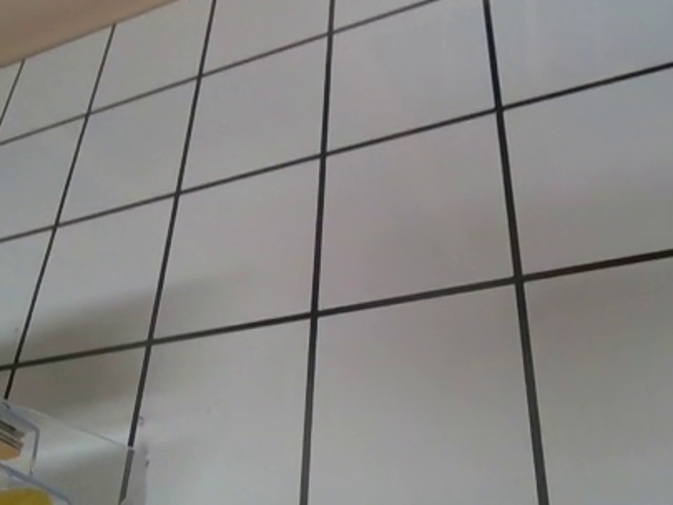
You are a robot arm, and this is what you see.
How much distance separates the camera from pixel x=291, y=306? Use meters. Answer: 0.329
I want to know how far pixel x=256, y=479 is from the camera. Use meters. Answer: 0.289
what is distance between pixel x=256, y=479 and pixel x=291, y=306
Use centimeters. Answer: 8.5
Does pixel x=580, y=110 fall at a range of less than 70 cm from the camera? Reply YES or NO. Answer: YES
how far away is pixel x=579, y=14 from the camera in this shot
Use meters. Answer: 0.345
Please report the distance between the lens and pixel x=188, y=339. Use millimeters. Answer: 347
